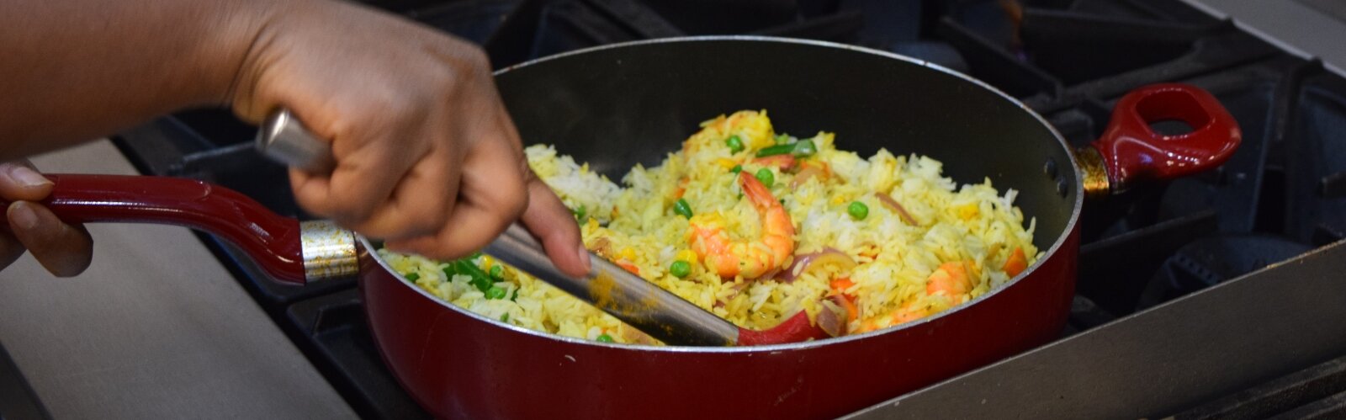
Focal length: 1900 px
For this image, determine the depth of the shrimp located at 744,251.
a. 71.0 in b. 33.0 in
b
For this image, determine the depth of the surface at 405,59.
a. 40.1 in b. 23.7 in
b
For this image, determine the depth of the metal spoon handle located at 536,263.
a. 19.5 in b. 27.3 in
b
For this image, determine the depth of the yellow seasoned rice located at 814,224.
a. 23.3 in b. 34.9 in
b
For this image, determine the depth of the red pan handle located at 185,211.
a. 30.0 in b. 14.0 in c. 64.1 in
a
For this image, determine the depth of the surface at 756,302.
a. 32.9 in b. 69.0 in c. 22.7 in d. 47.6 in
a
